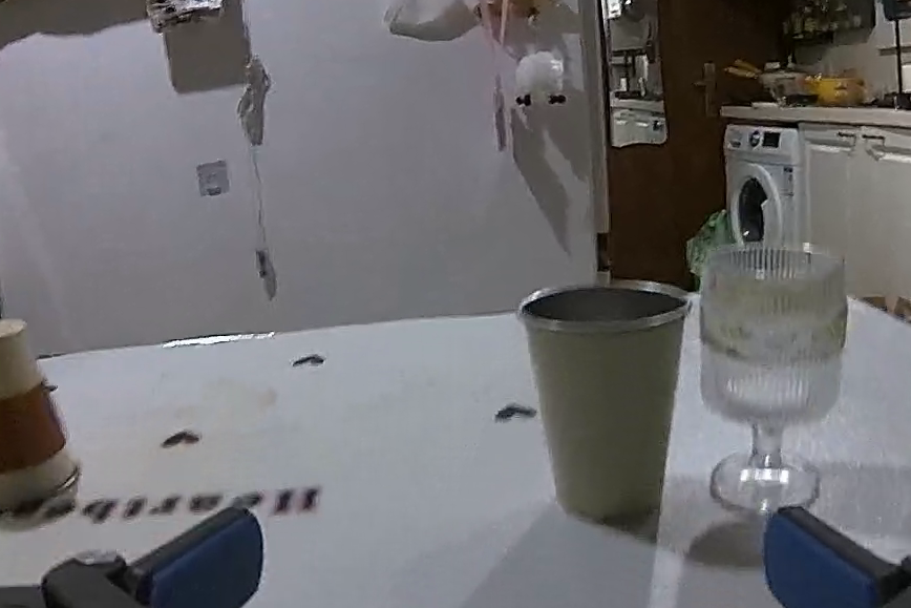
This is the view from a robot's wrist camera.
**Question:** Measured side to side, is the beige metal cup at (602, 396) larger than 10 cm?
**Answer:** nope

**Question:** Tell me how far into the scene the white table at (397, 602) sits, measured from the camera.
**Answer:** approximately 32.3 cm

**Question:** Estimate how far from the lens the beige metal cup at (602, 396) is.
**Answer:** approximately 35.8 cm

